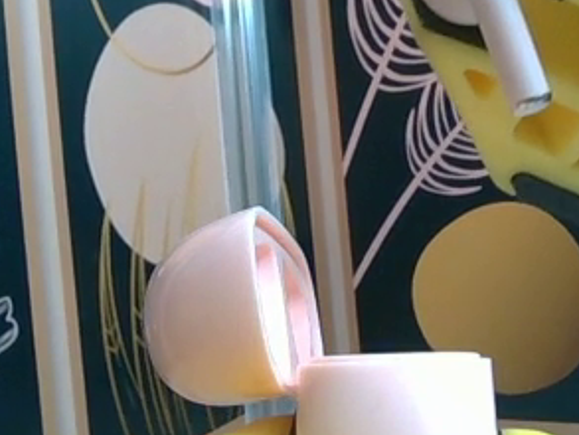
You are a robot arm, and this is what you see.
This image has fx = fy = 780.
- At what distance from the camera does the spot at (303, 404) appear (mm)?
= 80
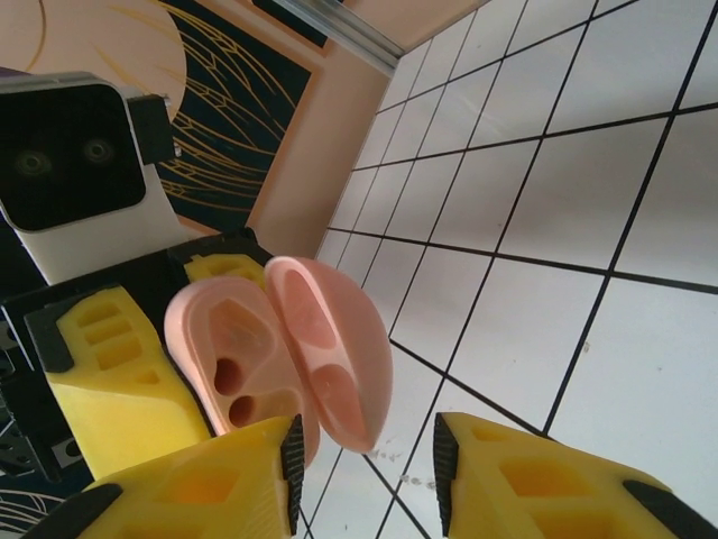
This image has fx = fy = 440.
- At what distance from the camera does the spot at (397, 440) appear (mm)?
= 360
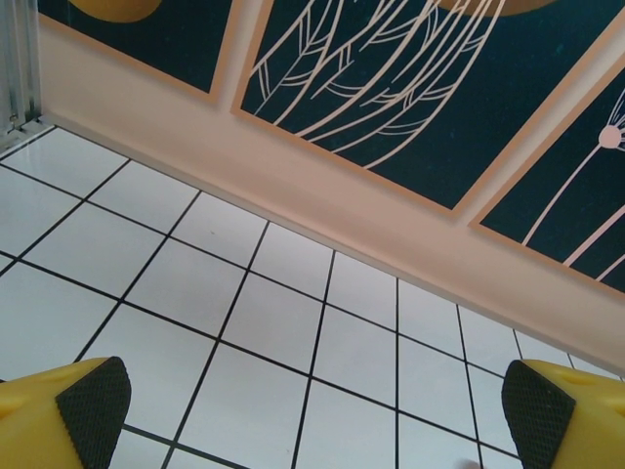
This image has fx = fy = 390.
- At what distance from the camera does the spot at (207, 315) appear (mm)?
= 391
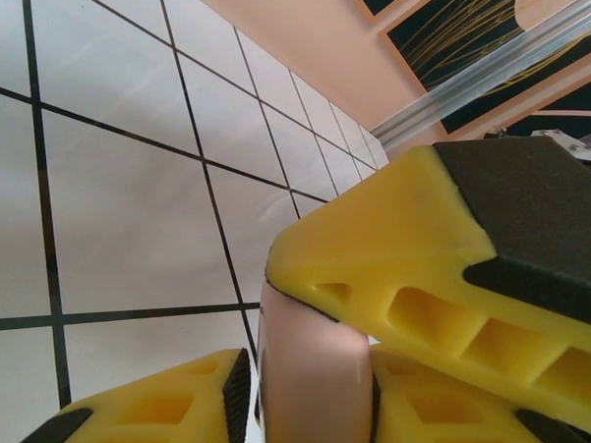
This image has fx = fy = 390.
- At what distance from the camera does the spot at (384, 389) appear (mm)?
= 74
